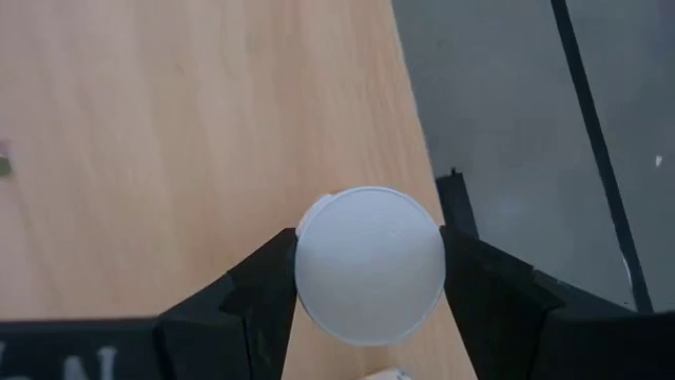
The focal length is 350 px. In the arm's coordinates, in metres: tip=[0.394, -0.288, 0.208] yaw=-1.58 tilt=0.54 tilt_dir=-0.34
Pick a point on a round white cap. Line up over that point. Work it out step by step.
Round white cap: pixel (371, 251)
Going straight down, the gripper lands at: (369, 250)
Offset right in the picture ≈ -0.003 m
Offset up in the picture ≈ 0.000 m
Picture right, in the arm's axes = (cos(yaw), sin(yaw)) = (cos(-1.58), sin(-1.58)) = (-0.009, -1.000)
Picture up, in the arm's axes = (-sin(yaw), cos(yaw)) = (1.000, -0.009)
Move = offset right × picture right + offset up × picture up = -0.003 × (-0.009, -1.000) + 0.000 × (1.000, -0.009) = (0.000, 0.003) m
New position = tip + move = (0.394, -0.288) + (0.000, 0.003) = (0.394, -0.285) m
Distance to move = √(0.000² + 0.003²) = 0.003 m
Lined up before moving (within 0.02 m)? 0.003 < 0.02, so yes
